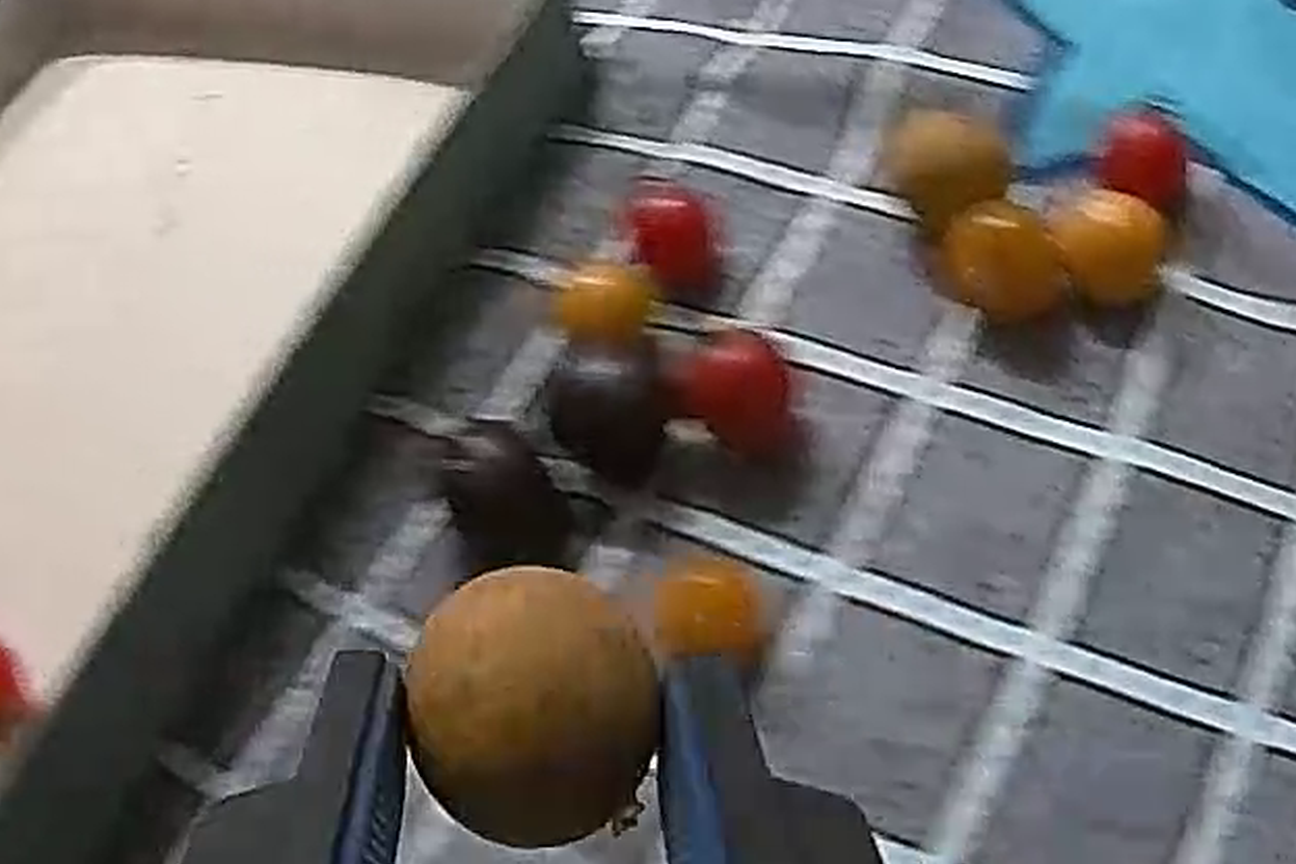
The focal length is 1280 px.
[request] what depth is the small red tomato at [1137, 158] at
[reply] roughly 23.5 centimeters
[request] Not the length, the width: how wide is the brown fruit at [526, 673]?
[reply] roughly 2.3 centimeters
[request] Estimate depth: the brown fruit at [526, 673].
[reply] roughly 11.2 centimeters
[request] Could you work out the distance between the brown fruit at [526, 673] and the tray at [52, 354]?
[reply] roughly 23.2 centimeters
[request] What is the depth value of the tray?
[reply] roughly 30.9 centimeters
